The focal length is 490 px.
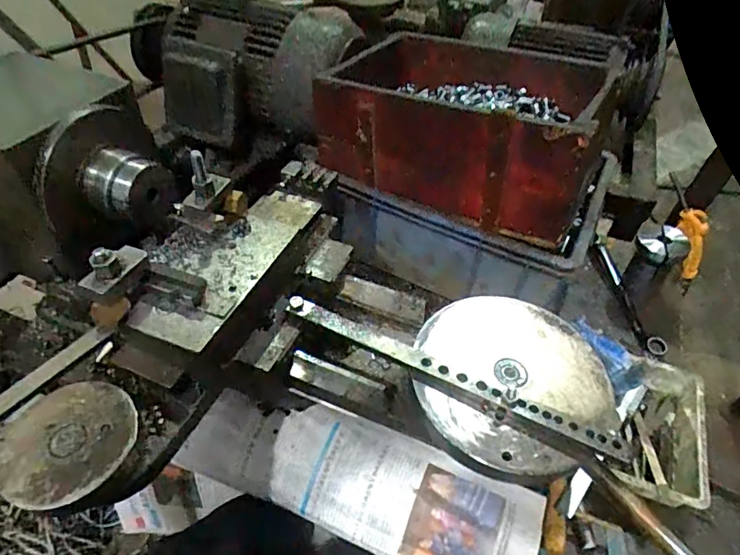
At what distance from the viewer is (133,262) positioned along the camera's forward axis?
0.413 meters

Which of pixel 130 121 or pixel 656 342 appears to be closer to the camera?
pixel 130 121

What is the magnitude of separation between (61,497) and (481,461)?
318 mm

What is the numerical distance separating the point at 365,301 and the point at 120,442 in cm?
28.0

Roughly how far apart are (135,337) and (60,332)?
287 millimetres

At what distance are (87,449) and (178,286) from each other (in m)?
0.144

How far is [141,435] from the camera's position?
0.402 metres

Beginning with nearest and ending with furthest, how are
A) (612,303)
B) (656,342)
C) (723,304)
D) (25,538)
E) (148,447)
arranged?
(148,447)
(656,342)
(612,303)
(25,538)
(723,304)

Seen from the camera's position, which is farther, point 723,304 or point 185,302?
point 723,304

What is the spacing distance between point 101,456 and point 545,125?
510 millimetres

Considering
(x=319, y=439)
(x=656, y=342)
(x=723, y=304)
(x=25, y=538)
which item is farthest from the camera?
(x=723, y=304)

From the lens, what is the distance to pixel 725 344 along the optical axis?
2.011 meters

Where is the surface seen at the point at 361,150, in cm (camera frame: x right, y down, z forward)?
(-1.2, -17.8, 67.8)

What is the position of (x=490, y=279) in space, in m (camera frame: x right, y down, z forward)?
(0.163, 0.002, 0.660)

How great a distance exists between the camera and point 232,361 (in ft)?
1.504

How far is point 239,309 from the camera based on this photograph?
17.44 inches

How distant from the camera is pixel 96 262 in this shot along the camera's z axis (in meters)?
0.389

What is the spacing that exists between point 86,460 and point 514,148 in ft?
1.634

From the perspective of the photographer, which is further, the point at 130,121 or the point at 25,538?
the point at 25,538

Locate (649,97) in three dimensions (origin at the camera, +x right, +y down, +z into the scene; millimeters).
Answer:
(517, -334, 899)

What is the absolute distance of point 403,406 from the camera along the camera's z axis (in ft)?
1.550

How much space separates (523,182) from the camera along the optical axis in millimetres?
562

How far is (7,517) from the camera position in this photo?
3.517 feet
